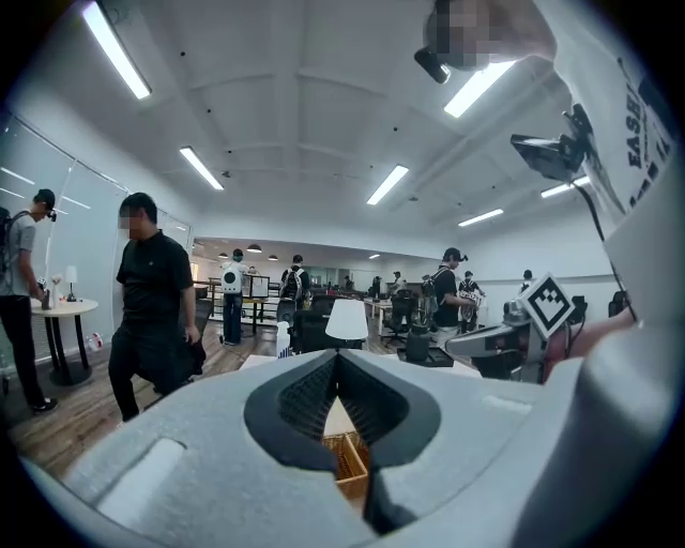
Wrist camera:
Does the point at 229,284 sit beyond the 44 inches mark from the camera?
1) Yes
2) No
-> 1) Yes
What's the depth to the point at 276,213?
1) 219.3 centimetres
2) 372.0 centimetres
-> 2) 372.0 centimetres
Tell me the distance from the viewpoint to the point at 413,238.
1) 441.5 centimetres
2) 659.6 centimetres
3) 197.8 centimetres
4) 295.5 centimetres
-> 1) 441.5 centimetres
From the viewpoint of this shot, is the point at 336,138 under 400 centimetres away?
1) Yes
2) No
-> 1) Yes
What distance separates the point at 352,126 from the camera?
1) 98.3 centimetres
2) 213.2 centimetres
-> 2) 213.2 centimetres
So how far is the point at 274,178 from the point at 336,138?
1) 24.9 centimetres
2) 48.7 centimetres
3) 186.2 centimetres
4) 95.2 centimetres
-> 3) 186.2 centimetres
